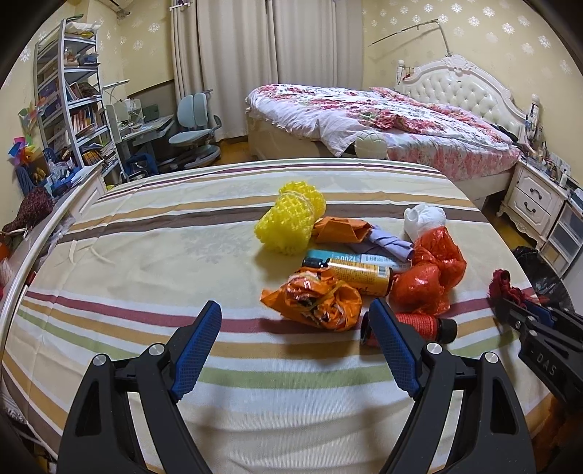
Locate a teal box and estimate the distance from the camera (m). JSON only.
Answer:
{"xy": [364, 257], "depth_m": 0.183}

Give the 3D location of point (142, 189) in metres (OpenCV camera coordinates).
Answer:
(-0.298, -0.110, 0.355)

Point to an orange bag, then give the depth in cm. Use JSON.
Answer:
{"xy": [430, 277], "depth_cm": 13.6}

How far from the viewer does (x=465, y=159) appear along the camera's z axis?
74.4cm

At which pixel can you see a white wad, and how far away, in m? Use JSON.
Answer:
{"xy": [425, 216], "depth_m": 0.189}

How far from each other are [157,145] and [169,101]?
0.563 meters

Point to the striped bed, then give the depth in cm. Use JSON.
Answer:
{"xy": [145, 255], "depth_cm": 21.4}

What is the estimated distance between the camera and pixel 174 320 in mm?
156

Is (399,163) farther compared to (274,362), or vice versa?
(399,163)

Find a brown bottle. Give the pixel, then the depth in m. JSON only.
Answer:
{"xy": [356, 274], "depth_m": 0.161}

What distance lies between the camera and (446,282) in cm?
14.2

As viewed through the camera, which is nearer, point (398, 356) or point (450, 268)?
point (398, 356)

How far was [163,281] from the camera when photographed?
7.36 inches

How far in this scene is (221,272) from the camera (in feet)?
0.639

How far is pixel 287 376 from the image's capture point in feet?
0.409

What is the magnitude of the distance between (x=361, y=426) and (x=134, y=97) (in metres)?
3.132

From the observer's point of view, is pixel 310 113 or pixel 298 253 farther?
pixel 310 113

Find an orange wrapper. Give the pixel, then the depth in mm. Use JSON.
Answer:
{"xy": [316, 302], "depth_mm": 130}

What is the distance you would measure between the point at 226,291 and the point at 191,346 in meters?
0.104

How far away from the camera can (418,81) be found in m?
1.816

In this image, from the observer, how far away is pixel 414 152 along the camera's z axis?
2.048ft

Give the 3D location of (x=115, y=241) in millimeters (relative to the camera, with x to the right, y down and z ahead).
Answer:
(-248, -5, 236)

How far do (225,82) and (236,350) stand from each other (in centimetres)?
281.4
